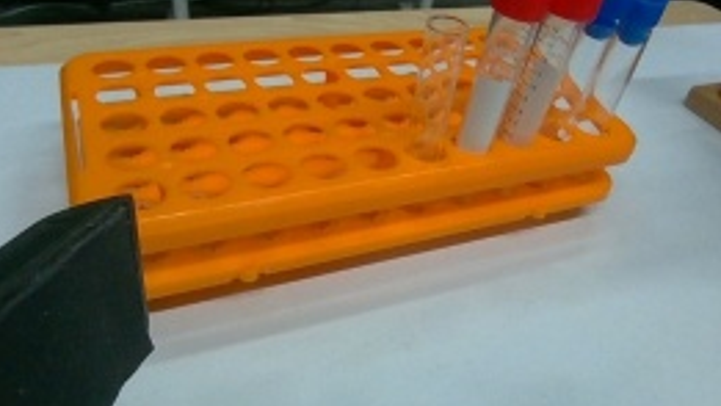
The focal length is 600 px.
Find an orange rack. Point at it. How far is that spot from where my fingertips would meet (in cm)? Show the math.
Where the fingertips would meet: pixel (436, 232), depth ≈ 11.2 cm
Orange rack: pixel (250, 133), depth ≈ 24.6 cm
Forward = object depth - fingertip depth = 24.6 - 11.2 = 13.4 cm
Right of the fingertips ≈ -6.4 cm
Down from the fingertips ≈ -3.2 cm
Distance = √(forward² + right² + down²) = √(13.4² + (-6.4)² + (-3.2)²) = 15.2 cm
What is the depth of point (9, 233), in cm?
24.8
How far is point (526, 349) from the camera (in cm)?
23.7
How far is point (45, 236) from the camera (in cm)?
7.1
